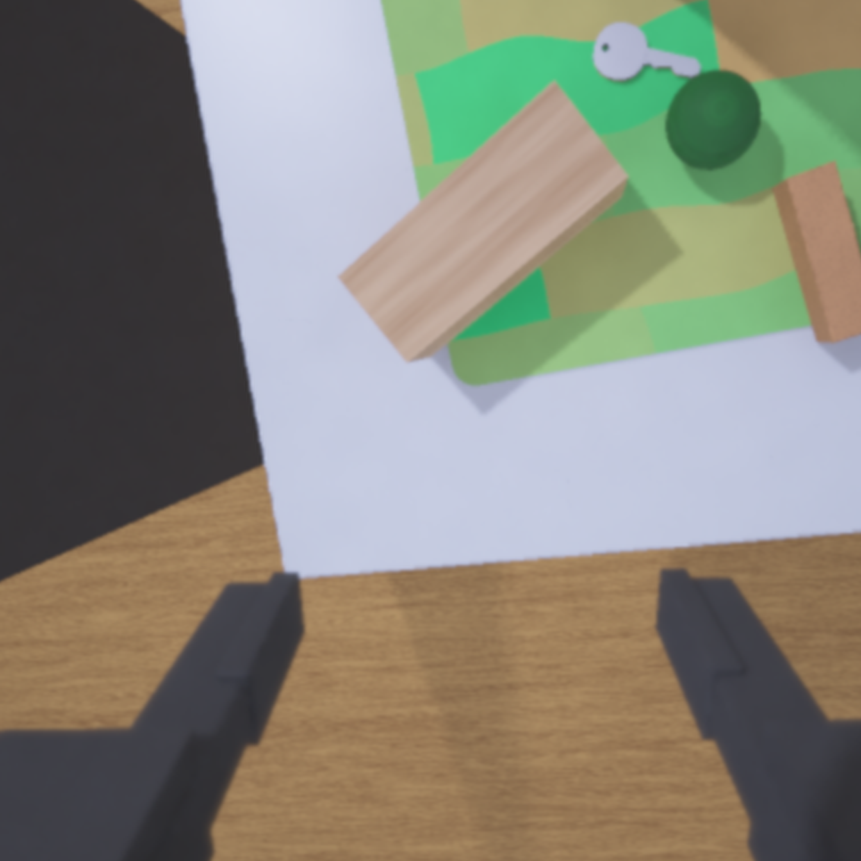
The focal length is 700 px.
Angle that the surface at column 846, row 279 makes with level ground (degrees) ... 0
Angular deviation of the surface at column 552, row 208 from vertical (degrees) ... 90
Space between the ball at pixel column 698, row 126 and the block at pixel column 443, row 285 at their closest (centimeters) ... 2.8
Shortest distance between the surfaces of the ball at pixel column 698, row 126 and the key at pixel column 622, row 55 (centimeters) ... 1.1
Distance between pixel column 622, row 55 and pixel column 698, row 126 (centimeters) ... 6.5
